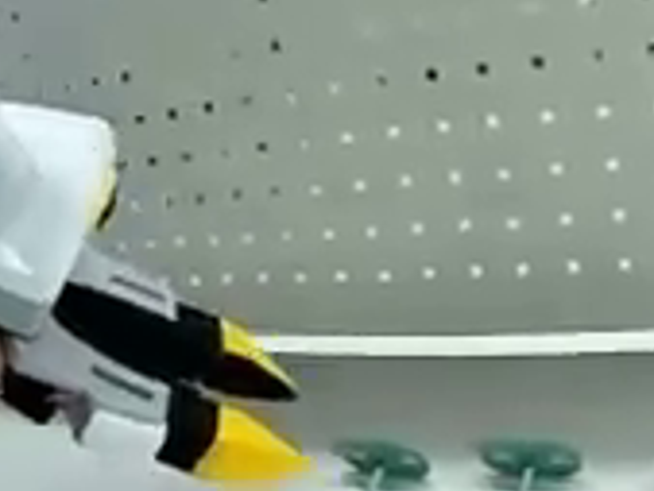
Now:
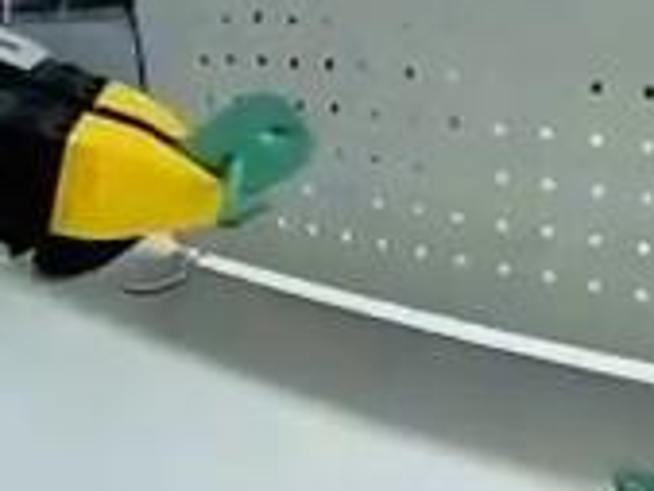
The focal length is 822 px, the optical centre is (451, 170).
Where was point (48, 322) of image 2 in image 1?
out of view
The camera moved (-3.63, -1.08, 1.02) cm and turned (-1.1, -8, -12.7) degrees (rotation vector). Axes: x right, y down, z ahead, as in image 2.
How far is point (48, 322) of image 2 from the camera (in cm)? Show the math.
In image 1: out of view, so can't triangulate
Estimated depth ~ 48.6 cm
